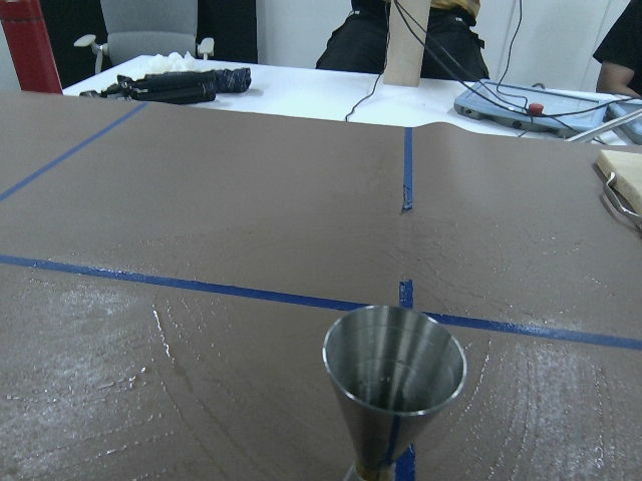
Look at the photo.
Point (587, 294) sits 0.372 meters from the camera.
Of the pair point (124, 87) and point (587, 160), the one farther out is point (124, 87).
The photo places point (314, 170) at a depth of 0.543 meters.
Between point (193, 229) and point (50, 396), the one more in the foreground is point (50, 396).
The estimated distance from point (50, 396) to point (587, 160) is 0.627 meters.
